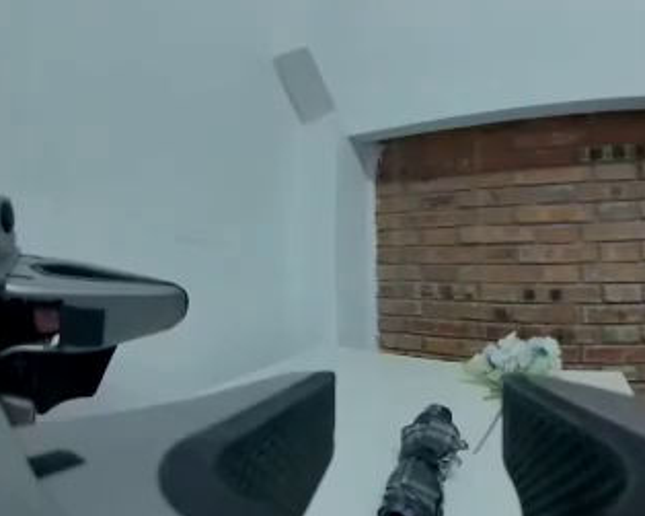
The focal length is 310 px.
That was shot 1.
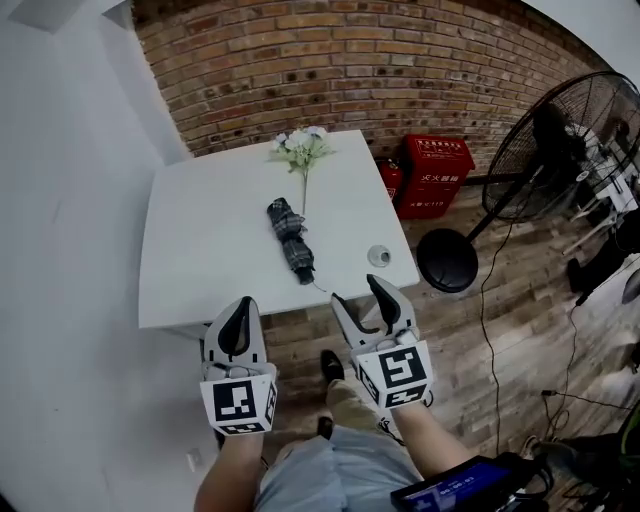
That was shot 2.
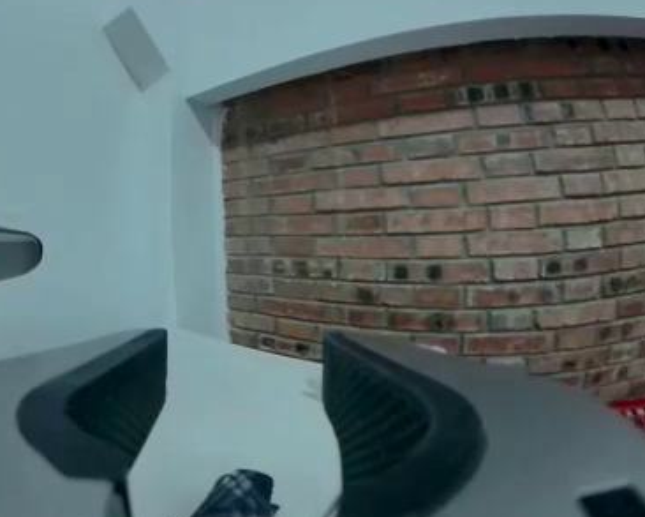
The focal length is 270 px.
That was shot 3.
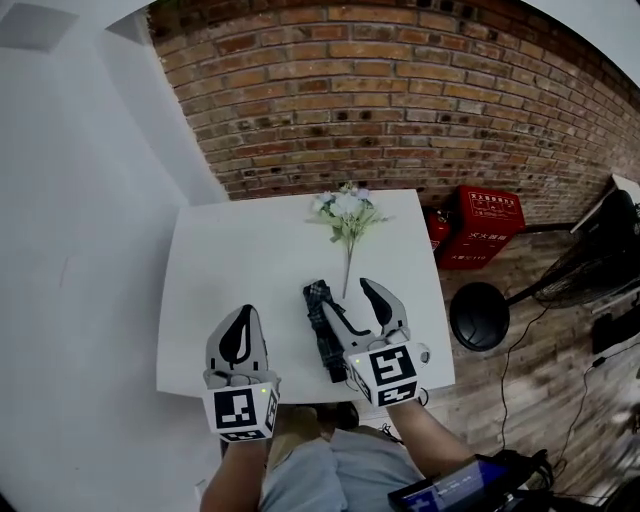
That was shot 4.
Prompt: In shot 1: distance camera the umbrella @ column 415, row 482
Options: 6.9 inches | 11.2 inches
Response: 11.2 inches

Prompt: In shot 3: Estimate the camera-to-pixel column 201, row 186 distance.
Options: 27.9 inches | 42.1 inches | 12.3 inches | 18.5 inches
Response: 27.9 inches

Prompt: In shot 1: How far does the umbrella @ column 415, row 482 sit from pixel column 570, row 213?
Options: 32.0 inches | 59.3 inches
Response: 32.0 inches

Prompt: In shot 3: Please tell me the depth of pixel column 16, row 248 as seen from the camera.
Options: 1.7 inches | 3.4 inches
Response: 3.4 inches

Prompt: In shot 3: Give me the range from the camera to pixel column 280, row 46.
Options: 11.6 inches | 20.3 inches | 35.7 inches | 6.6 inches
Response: 20.3 inches

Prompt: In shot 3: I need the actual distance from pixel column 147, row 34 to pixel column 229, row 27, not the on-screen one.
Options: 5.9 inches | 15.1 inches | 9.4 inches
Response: 9.4 inches

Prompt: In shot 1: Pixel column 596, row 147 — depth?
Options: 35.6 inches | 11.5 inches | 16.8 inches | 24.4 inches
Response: 24.4 inches

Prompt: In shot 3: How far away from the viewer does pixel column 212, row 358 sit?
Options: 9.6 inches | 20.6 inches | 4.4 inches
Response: 20.6 inches

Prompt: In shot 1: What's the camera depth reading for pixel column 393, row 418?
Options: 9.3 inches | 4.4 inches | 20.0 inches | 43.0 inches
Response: 20.0 inches

